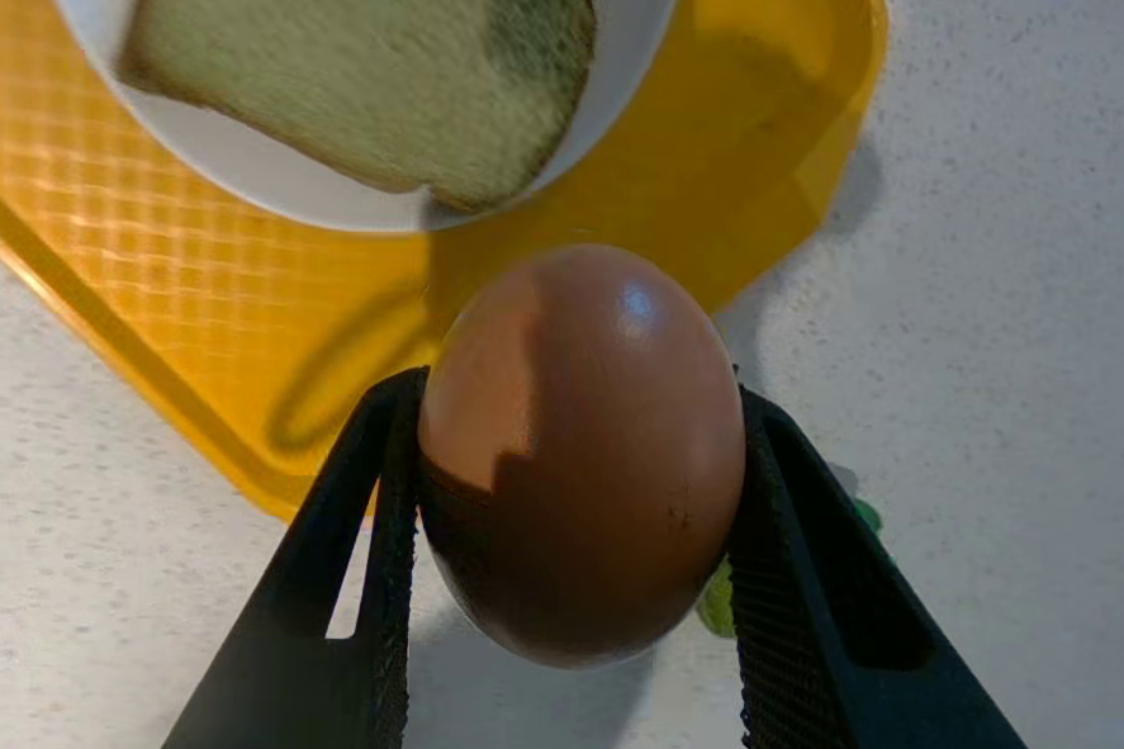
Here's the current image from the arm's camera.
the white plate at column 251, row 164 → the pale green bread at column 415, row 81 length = 7 centimetres.
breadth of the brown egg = 4 centimetres.
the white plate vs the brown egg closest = The brown egg.
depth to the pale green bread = 26 centimetres.
